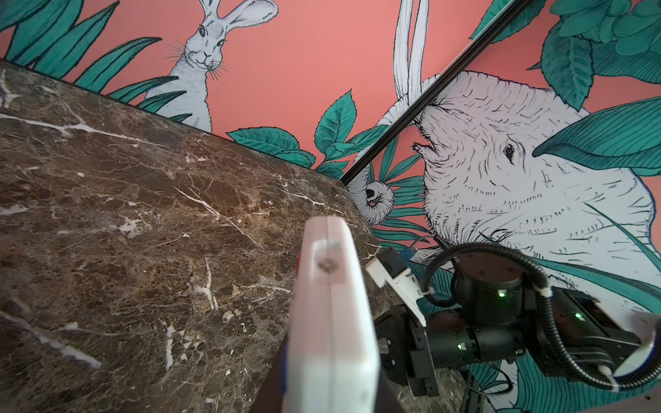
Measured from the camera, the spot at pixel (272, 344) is 0.076 m away.
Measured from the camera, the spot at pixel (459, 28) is 0.708 m away.
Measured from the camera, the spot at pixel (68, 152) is 0.292 m away.
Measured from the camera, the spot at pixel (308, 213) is 0.613 m away.
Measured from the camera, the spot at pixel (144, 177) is 0.345 m away.
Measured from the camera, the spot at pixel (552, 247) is 0.615 m away.
